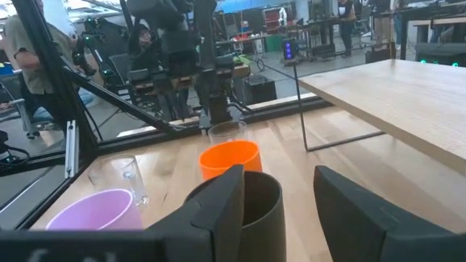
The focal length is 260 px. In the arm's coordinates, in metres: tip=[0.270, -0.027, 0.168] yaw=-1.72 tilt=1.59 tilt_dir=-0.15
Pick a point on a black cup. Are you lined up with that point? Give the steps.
Black cup: pixel (262, 249)
Spot straight below the gripper: below the image
Gap right in the image ≈ -0.021 m
Gap up in the image ≈ 0.044 m
Image right, in the arm's axes = (cos(yaw), sin(yaw)) = (cos(-1.72), sin(-1.72)) = (-0.149, -0.989)
Image up, in the arm's axes = (-sin(yaw), cos(yaw)) = (0.989, -0.149)
Move = gap right × image right + gap up × image up = -0.021 × (-0.149, -0.989) + 0.044 × (0.989, -0.149) = (0.047, 0.014) m
Target = tip + move = (0.270, -0.027) + (0.047, 0.014) = (0.317, -0.013) m
Distance to move = √(0.047² + 0.014²) = 0.049 m
Lined up (within 0.02 m)? 0.049 ≥ 0.02, so no
